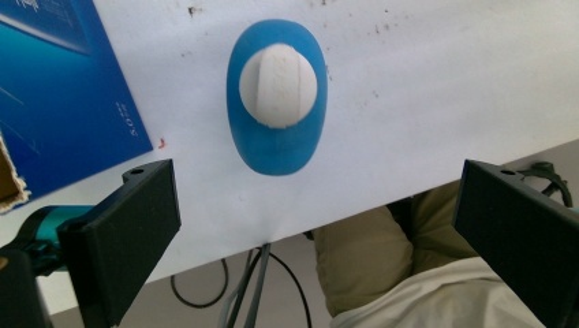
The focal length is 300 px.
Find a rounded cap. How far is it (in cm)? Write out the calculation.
Location: (277, 85)
Opposite edges: (250, 58), (306, 114)
Apparent size = sqrt((306 - 250)**2 + (114 - 58)**2) = 79 px
Actual size ~ 3.2 cm
Distance = focal length * actual size / apparent size = 300 * 3.2 / 79 = 12.2 cm
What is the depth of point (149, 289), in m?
1.039
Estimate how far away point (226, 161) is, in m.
0.319
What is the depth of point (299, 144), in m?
0.149
